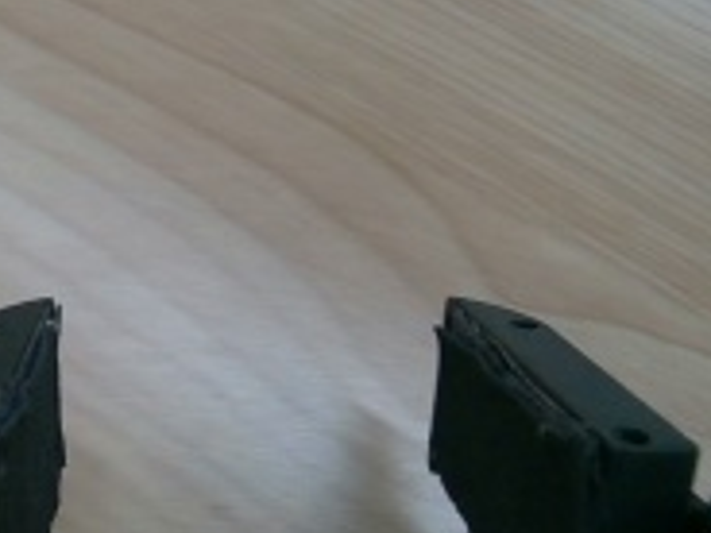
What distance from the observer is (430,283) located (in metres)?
0.143

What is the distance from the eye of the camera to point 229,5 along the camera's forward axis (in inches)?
6.24

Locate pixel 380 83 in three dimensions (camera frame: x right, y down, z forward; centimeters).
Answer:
(0.4, -3.3, 15.7)

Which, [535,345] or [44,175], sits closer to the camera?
[535,345]

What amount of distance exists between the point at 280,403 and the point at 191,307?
0.83 inches

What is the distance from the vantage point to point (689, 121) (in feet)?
0.537

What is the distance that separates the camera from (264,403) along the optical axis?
0.130 metres

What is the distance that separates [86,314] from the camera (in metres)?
0.131

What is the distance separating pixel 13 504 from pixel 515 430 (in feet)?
0.157

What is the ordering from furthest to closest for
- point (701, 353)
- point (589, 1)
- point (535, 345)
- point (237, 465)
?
point (589, 1)
point (701, 353)
point (237, 465)
point (535, 345)

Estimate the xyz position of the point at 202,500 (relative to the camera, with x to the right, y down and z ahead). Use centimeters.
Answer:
(-2.3, 3.5, 12.3)

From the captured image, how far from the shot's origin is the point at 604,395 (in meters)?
0.082

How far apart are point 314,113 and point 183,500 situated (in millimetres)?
71

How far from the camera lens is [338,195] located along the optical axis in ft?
0.481

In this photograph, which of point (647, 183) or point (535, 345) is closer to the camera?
point (535, 345)

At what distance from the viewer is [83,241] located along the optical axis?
13.5 cm

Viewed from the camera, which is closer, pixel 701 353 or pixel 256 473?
pixel 256 473

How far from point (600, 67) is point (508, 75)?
17 millimetres

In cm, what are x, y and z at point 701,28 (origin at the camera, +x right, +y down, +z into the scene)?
(6.1, -4.3, 17.2)

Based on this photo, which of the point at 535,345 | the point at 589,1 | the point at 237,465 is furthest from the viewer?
the point at 589,1

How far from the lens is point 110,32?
5.99 inches

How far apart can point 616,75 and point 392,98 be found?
0.134 ft
